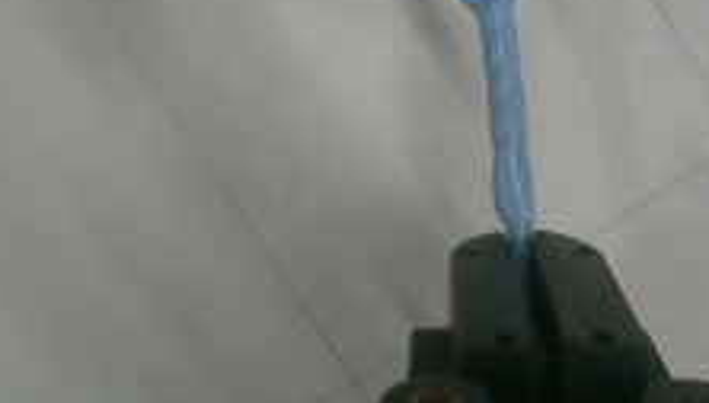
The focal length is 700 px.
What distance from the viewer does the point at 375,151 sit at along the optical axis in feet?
0.463

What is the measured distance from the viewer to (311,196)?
144mm

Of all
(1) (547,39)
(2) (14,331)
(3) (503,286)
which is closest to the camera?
(3) (503,286)

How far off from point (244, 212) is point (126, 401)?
0.048m

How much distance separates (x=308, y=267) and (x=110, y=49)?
5.8 centimetres

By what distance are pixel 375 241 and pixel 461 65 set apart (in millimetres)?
39

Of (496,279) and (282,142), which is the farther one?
(282,142)

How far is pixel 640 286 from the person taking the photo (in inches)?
5.25

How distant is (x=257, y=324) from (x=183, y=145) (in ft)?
0.128

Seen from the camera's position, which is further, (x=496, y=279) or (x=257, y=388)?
(x=257, y=388)

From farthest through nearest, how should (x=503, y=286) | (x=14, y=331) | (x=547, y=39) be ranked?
(x=14, y=331)
(x=547, y=39)
(x=503, y=286)

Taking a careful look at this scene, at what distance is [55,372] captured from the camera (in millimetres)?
154

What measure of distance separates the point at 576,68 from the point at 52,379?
0.414 ft

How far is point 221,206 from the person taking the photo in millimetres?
147

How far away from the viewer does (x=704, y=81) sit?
0.130 metres

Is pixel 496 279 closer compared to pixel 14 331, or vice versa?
pixel 496 279

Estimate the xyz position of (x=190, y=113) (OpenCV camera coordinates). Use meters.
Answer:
(-0.032, -0.017, 0.147)

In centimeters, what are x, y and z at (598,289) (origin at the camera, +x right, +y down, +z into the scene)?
(3.0, 1.1, 8.2)

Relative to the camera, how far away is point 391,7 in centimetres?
13.9

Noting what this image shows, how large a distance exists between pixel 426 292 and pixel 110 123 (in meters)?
0.072

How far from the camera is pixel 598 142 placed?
0.439 ft

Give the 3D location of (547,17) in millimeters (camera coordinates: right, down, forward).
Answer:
(38, -36, 134)

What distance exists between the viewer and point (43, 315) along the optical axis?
154 millimetres
